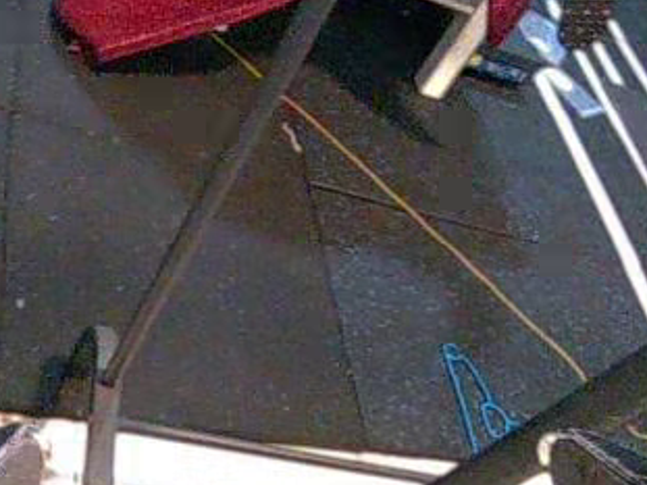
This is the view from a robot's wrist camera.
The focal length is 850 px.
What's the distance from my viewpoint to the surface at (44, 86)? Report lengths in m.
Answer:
1.168
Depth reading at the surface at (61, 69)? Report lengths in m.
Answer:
1.208
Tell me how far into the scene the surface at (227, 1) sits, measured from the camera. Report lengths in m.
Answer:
1.223
